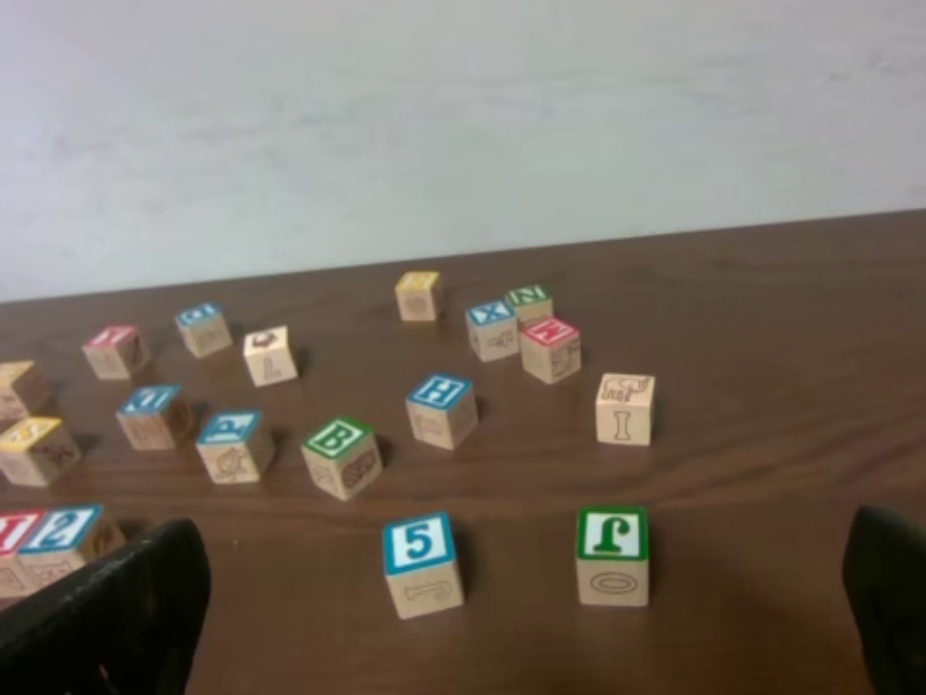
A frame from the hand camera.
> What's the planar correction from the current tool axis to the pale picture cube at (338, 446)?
97 mm left, then 119 mm down
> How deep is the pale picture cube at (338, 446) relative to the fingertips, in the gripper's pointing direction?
about 212 mm
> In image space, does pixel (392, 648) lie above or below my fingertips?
below
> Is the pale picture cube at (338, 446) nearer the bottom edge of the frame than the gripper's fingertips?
no
